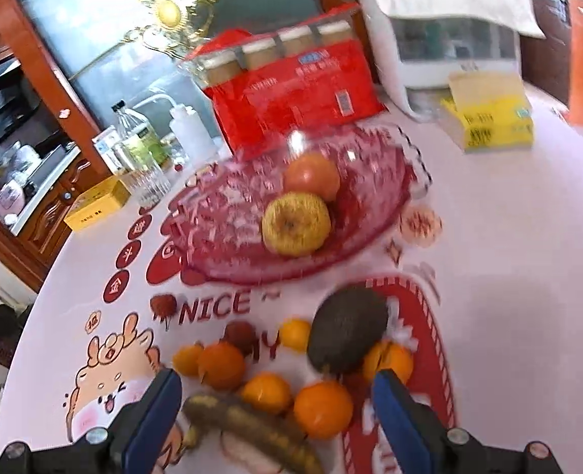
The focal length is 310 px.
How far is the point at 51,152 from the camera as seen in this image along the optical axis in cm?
137.8

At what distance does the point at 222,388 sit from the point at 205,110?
631mm

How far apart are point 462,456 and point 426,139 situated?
479 mm

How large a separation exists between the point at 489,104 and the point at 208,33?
546mm

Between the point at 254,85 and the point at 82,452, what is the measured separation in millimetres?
513

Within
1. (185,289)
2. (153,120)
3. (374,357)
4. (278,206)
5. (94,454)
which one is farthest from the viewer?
(153,120)

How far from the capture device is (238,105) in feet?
1.577

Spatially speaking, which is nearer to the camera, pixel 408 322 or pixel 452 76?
pixel 408 322

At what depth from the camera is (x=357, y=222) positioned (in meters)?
0.348

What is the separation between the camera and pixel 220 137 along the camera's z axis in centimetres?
69.2

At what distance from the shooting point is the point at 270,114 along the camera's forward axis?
0.500 metres

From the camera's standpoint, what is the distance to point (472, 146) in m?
0.389

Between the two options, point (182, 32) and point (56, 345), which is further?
point (182, 32)

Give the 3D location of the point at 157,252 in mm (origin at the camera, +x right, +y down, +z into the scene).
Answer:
(-206, 19, 448)

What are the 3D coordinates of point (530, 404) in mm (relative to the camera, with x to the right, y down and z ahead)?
(199, 123, 169)

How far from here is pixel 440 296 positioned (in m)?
0.266

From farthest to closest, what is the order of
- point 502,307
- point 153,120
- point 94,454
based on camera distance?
point 153,120, point 502,307, point 94,454

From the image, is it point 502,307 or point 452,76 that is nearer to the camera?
point 502,307

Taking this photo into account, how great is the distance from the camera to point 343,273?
31.8 centimetres

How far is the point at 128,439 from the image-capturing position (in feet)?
0.194

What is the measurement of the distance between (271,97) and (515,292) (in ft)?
1.457

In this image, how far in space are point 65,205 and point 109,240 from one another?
1.227 m

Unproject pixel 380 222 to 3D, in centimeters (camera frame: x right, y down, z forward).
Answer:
(7.5, -1.4, 25.8)
